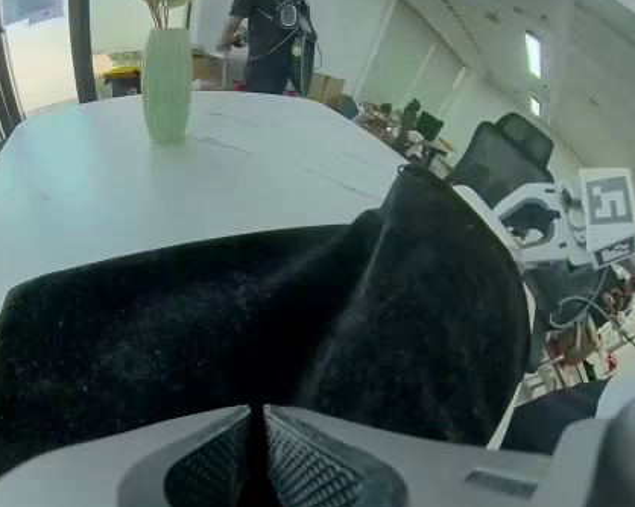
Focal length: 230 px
depth reading for the spot at pixel (368, 270): 14.3 cm
lens-to-spot at pixel (424, 434) distance: 9.3 cm
camera-to-spot at pixel (333, 120) distance: 52.3 cm
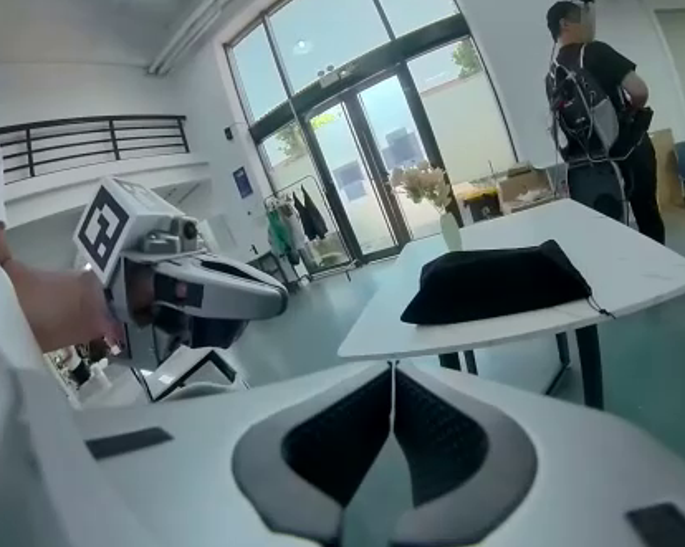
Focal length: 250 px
depth reading for the spot at pixel (333, 157): 338.3 cm
lens-to-spot at pixel (399, 109) distance: 273.3 cm
camera-to-spot at pixel (293, 147) distance: 357.0 cm
